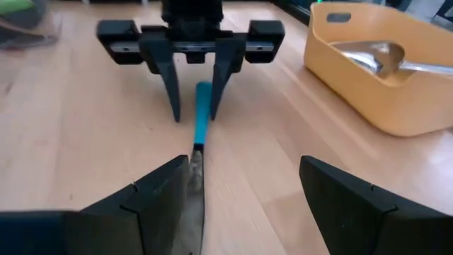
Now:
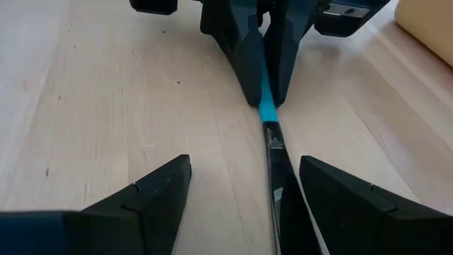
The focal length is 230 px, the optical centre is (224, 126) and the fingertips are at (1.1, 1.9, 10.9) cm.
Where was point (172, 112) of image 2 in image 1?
[149, 151]
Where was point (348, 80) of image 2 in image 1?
[271, 114]
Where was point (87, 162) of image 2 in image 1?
[96, 188]
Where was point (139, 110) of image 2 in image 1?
[127, 151]
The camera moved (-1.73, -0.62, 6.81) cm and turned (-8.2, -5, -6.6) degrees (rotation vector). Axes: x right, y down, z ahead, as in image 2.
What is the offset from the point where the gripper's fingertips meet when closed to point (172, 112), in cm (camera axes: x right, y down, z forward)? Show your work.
Match in image 1: (149, 151)
Lens distortion: small
Corrected for the turn = (149, 151) rotated by (8.2, 5, 6.6) degrees = (170, 110)
Parallax in x = 170 − 172 = -2 px, too small to triangulate
Depth by eye ≈ 12.3 cm
Right of the camera = (x − centre x) × depth / focal length = (172 − 224) × 12.3 / 230 = -2.8 cm
Down from the camera = (y − centre y) × depth / focal length = (112 − 126) × 12.3 / 230 = -0.7 cm
Offset = (right, down, depth) − fingertips = (-2.8, -0.7, 12.3) − (1.1, 1.9, 10.9) = (-3.9, -2.6, 1.4) cm
Between the fingers? no
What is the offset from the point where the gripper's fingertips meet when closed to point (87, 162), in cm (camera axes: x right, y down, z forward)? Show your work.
Match in image 1: (96, 188)
Lens distortion: small
Corrected for the turn = (96, 188) rotated by (8.2, 5, 6.6) degrees = (120, 139)
Parallax in x = 120 − 87 = 33 px
Pixels from centre = 120 − 224 = -104 px
Depth = (focal length × move right − pixels from centre × move ahead) / parallax = (230 × (-1.73) − (-104) × 6.81) / 33 = (-397.9 − (-708.24)) / 33 = 310.34 / 33 = 9.4 cm
Right of the camera = (x − centre x) × depth / focal length = (87 − 224) × 9.4 / 230 = -5.6 cm
Down from the camera = (y − centre y) × depth / focal length = (162 − 126) × 9.4 / 230 = 1.5 cm
Offset = (right, down, depth) − fingertips = (-5.6, 1.5, 9.4) − (1.1, 1.9, 10.9) = (-6.7, -0.4, -1.5) cm
Between the fingers? no
